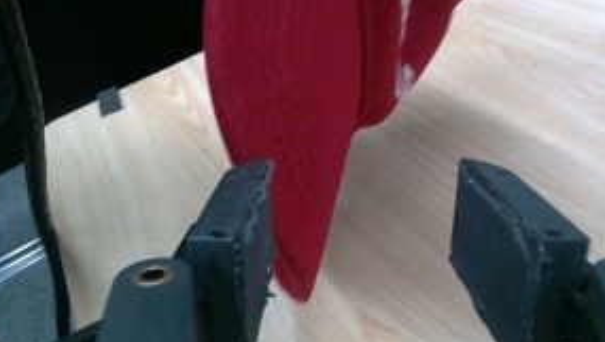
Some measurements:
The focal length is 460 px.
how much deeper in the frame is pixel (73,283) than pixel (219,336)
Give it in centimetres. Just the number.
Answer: 21
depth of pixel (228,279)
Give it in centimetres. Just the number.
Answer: 7
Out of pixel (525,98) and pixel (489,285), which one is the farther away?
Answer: pixel (525,98)
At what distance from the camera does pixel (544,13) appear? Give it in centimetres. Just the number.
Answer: 40
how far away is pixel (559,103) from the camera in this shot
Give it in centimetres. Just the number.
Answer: 31
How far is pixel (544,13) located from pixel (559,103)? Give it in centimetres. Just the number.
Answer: 14
